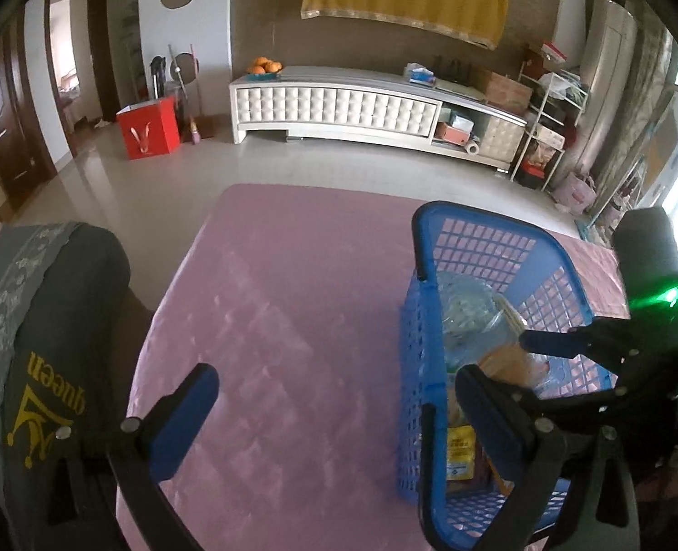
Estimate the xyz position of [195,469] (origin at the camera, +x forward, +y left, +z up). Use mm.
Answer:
(179, 127, -172)

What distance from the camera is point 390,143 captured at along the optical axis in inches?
56.46

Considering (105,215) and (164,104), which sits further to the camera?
(164,104)

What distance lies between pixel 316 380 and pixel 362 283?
0.415 feet

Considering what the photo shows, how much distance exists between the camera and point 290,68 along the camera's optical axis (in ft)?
4.195

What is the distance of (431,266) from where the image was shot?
18.4 centimetres

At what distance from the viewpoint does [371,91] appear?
1.200 metres

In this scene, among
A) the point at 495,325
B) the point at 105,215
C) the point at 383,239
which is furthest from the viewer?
the point at 105,215

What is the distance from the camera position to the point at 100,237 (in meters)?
0.403

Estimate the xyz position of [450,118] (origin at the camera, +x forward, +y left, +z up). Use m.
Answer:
(1.320, -0.635, 0.897)

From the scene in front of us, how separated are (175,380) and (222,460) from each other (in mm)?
92

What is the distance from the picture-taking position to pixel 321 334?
0.280m

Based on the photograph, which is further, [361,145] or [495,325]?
[361,145]

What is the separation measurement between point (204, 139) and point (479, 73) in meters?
1.748

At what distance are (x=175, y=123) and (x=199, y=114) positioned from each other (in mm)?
244

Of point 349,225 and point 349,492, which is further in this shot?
point 349,225

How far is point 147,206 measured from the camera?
1.080 m

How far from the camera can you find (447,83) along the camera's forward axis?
1166mm

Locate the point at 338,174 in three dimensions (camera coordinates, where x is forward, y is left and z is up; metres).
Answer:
(1.277, 0.000, 0.483)

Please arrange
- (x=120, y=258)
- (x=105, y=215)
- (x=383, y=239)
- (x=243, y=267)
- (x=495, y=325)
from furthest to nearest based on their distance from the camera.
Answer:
1. (x=105, y=215)
2. (x=120, y=258)
3. (x=383, y=239)
4. (x=243, y=267)
5. (x=495, y=325)

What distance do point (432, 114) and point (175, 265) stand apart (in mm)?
1437

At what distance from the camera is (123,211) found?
1.059 metres

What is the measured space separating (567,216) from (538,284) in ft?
5.880
